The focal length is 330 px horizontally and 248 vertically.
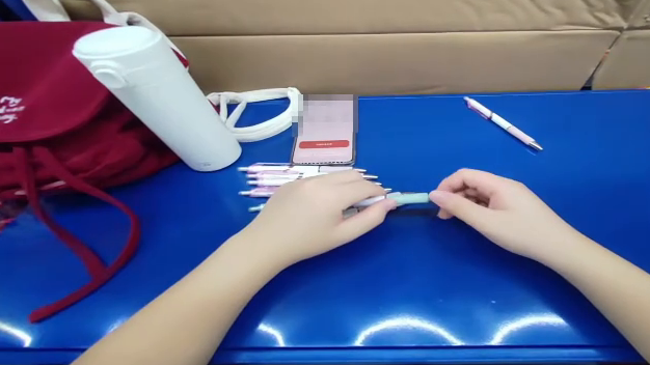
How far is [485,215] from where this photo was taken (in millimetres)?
260

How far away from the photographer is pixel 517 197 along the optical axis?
0.26 metres

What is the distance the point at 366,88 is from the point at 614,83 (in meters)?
0.40

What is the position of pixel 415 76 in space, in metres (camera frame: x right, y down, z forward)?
(0.132, -0.202, 0.433)

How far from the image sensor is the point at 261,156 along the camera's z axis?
1.386 feet

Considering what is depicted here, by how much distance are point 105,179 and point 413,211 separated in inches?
12.79

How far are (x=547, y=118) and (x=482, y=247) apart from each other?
269 millimetres

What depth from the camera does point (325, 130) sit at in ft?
1.41

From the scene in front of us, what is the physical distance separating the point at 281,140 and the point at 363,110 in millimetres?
125

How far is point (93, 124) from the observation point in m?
0.35

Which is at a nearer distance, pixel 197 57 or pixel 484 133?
pixel 484 133

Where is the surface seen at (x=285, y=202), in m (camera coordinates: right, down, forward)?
(-0.030, 0.019, 0.283)

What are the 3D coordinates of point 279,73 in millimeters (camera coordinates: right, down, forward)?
(-66, -208, 454)

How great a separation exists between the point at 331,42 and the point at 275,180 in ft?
0.80

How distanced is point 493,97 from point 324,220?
1.201ft

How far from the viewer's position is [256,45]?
0.41 meters

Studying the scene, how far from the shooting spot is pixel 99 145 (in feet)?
1.17

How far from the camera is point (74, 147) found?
0.36 metres

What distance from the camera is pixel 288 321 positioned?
301 mm
